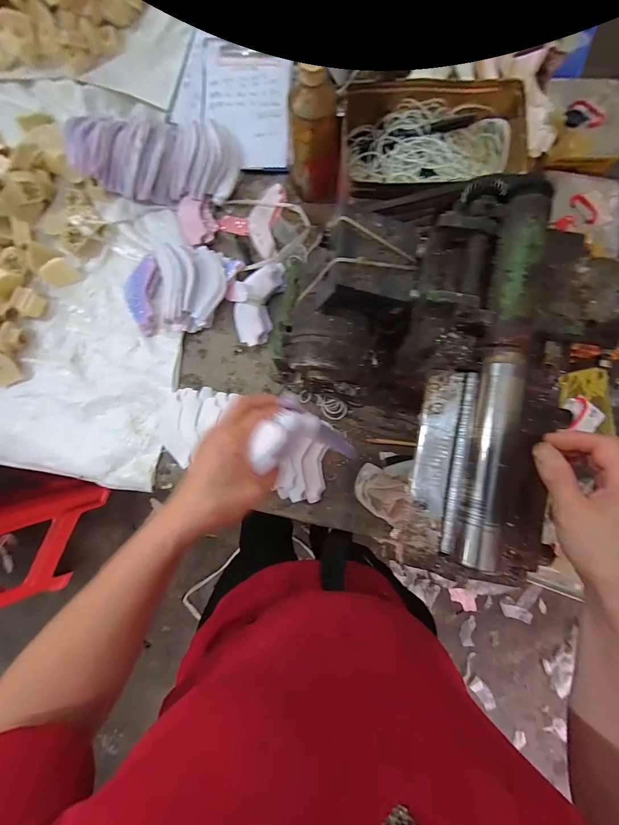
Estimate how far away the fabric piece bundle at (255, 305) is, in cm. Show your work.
Endpoints: (268, 261), (248, 347)
Real size ≈ 13.5 cm
Apparent size = √((268 − 248)² + (347 − 261)²) = 88 px
Focal length ≈ 340 px
Distance from the camera = focal length × real size ÷ apparent size = 340 × 13.5 ÷ 88 = 52.2 cm
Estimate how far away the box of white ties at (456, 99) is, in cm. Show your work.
Endpoints: (341, 144), (526, 127)
Real size ≈ 24.9 cm
Apparent size = √((526 − 341)² + (144 − 127)²) = 186 px
Distance from the camera = focal length × real size ÷ apparent size = 340 × 24.9 ÷ 186 = 45.5 cm
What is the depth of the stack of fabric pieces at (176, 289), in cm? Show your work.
Endpoints: (124, 289), (228, 289)
Real size ≈ 15.7 cm
Apparent size = 228 − 124 = 104 px
Distance from the camera = focal length × real size ÷ apparent size = 340 × 15.7 ÷ 104 = 51.3 cm
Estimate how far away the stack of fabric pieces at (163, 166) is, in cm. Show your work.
Endpoints: (65, 154), (242, 166)
Real size ≈ 27.5 cm
Apparent size = √((242 − 65)² + (166 − 154)²) = 177 px
Distance from the camera = focal length × real size ÷ apparent size = 340 × 27.5 ÷ 177 = 52.8 cm
